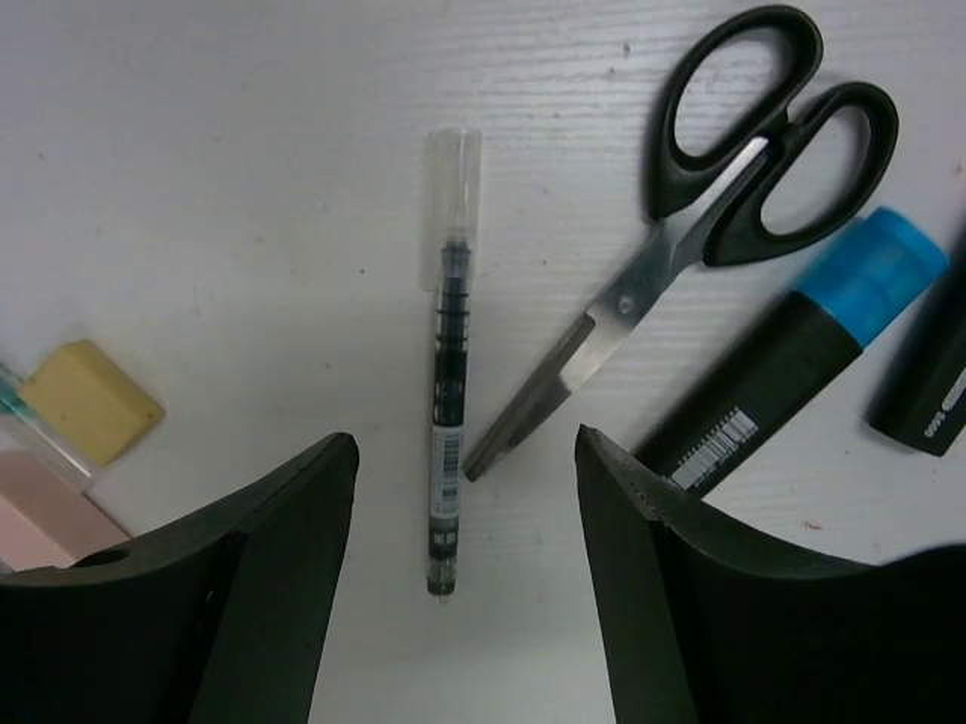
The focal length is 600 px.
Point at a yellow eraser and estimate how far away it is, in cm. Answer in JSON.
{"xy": [79, 391], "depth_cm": 16.8}
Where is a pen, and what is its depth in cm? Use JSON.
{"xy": [455, 147], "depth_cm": 16.5}
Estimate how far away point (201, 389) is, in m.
0.180
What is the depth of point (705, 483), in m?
0.176
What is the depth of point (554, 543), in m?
0.193
